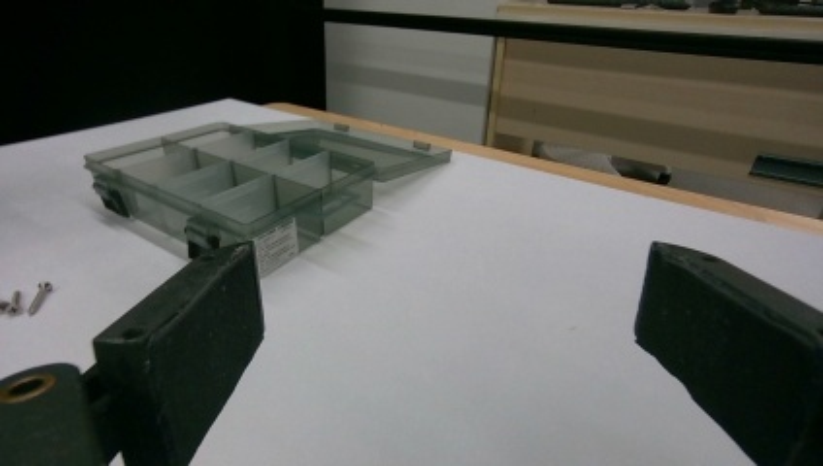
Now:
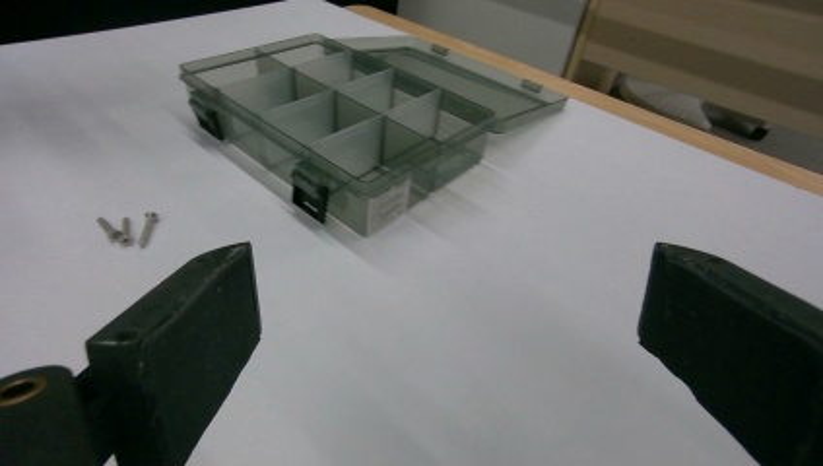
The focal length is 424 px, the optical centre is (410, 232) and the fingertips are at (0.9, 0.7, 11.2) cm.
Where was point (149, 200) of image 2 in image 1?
[45, 274]
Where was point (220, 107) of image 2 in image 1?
[121, 186]
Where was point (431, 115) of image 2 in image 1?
[324, 174]
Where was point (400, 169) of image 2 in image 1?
[283, 213]
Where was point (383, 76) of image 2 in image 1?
[279, 147]
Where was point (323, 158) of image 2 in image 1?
[212, 211]
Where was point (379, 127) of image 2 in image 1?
[270, 185]
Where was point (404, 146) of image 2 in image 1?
[294, 198]
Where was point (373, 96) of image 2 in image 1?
[271, 164]
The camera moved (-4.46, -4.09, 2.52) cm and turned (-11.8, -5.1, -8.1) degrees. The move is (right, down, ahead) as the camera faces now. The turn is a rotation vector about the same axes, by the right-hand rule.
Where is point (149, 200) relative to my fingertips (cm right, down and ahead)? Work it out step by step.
In image 1: (45, 274)
Lens distortion: small
With the camera's turn undone = (45, 274) rotated by (11.8, 5.1, 8.1) degrees = (106, 140)
Parallax in y = 140 - 200 = -60 px
Pixels from centre = 140 - 232 = -92 px
Depth = (focal length * move down - pixels from centre * move ahead) / parallax = (424 * (-4.09) - (-92) * 2.52) / (-60) = (-1734.16 - (-231.84)) / (-60) = -1502.32 / (-60) = 25.0 cm
Right of the camera = (x - centre x) * depth / focal length = (149 - 410) * 25.0 / 424 = -15.4 cm
Down from the camera = (y - centre y) * depth / focal length = (200 - 232) * 25.0 / 424 = -1.9 cm
Offset = (right, down, depth) - fingertips = (-15.4, -1.9, 25.0) - (0.9, 0.7, 11.2) = (-16.3, -2.6, 13.8) cm
Would the fingertips close on that exact spot? no
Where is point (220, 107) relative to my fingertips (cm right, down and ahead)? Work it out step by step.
In image 1: (121, 186)
Lens distortion: small
With the camera's turn undone = (121, 186) rotated by (11.8, 5.1, 8.1) degrees = (175, 61)
Parallax in y = 61 - 107 = -46 px
Pixels from centre = 61 - 232 = -171 px
Depth = (focal length * move down - pixels from centre * move ahead) / parallax = (424 * (-4.09) - (-171) * 2.52) / (-46) = (-1734.16 - (-430.92)) / (-46) = -1303.24 / (-46) = 28.3 cm
Right of the camera = (x - centre x) * depth / focal length = (220 - 410) * 28.3 / 424 = -12.7 cm
Down from the camera = (y - centre y) * depth / focal length = (107 - 232) * 28.3 / 424 = -8.3 cm
Offset = (right, down, depth) - fingertips = (-12.7, -8.3, 28.3) - (0.9, 0.7, 11.2) = (-13.6, -9.0, 17.1) cm
Would the fingertips close on that exact spot? no
